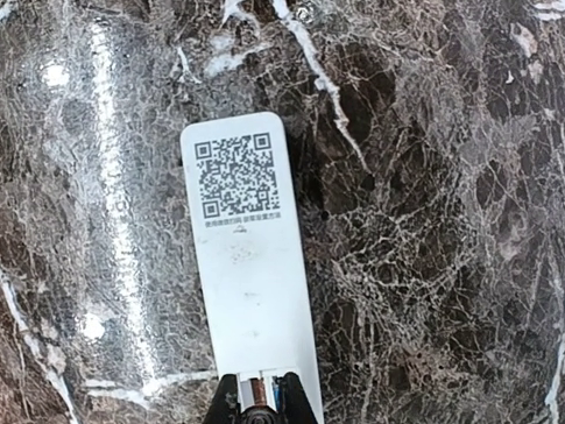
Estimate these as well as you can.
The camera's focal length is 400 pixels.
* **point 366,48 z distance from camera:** 14.7 cm.
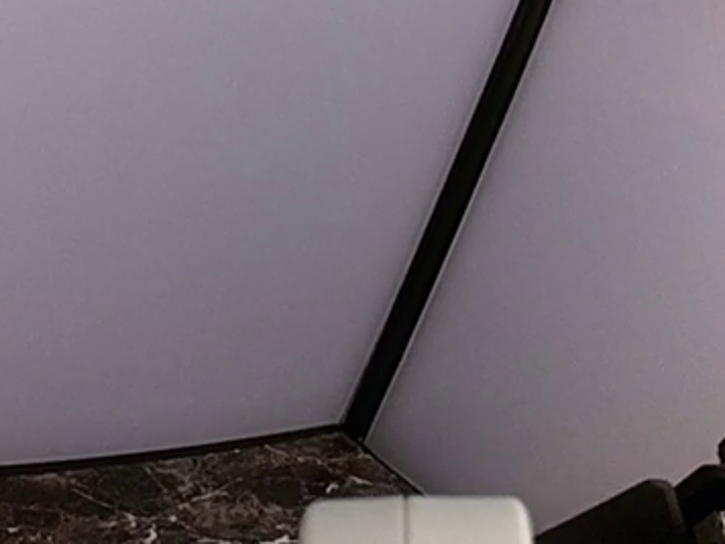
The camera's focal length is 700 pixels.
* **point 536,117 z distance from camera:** 86.2 cm.
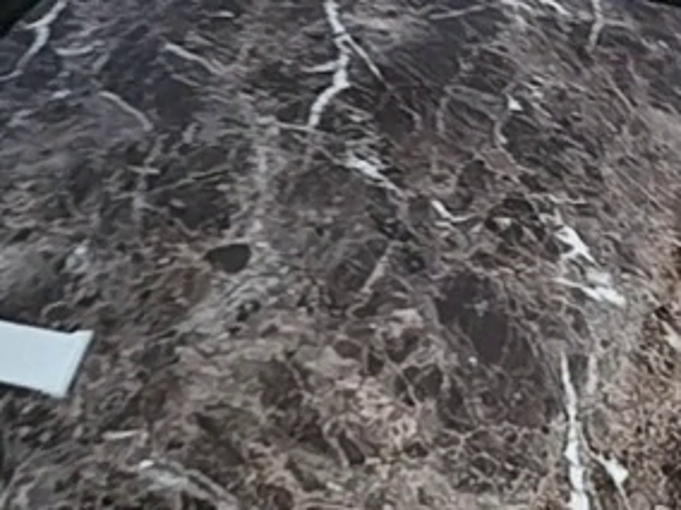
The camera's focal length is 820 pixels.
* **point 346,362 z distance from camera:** 26.7 cm.
